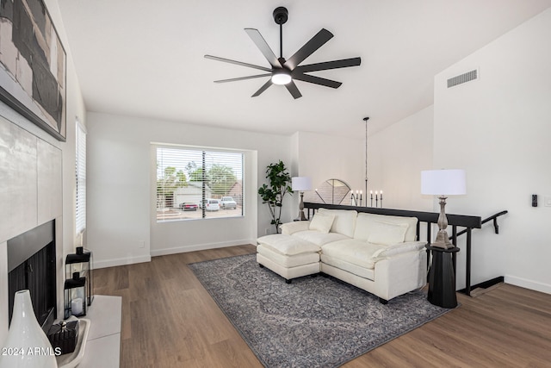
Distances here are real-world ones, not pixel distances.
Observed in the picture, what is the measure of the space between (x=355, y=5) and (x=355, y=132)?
386cm

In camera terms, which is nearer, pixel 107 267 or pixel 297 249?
pixel 297 249

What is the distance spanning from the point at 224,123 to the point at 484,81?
13.9ft

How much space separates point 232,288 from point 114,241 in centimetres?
232

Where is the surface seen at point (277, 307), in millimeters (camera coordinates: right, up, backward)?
(24, -1348, -2906)

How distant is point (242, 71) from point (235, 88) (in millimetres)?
501

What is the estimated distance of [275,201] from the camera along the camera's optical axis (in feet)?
18.9

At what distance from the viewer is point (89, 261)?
107 inches

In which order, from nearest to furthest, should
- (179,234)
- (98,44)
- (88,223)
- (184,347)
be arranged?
(184,347) < (98,44) < (88,223) < (179,234)

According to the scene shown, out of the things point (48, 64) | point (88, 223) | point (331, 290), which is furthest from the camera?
point (88, 223)

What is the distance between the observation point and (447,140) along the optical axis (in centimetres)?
429

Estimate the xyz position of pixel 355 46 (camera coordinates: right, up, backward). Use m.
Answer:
(1.00, 1.72, -3.33)

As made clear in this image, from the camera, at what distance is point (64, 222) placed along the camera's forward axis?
2.43 metres

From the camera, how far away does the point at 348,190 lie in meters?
6.84

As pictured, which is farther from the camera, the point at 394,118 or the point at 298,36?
the point at 394,118

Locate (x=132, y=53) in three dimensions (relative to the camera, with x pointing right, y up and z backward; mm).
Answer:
(-1600, 1461, -2963)

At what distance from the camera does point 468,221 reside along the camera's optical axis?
312cm

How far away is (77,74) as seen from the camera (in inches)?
127

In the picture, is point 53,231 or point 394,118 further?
point 394,118

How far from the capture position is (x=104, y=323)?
7.94ft

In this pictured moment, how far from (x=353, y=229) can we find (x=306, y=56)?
2.76m

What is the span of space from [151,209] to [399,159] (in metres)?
5.49

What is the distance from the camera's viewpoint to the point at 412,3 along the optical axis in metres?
2.78
